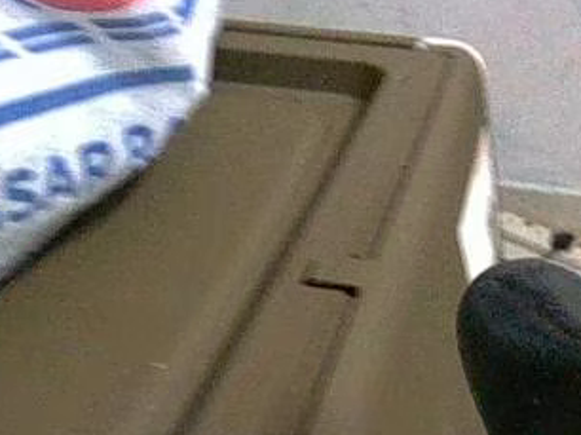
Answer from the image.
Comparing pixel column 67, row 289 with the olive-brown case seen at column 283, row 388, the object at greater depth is pixel column 67, row 289.
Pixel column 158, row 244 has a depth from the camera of 26.3 cm.
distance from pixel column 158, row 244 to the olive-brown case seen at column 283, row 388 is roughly 9.3 cm
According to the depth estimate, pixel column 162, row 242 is 26.4 cm from the camera.
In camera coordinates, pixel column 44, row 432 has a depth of 18.6 cm.
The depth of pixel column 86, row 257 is 25.3 cm.
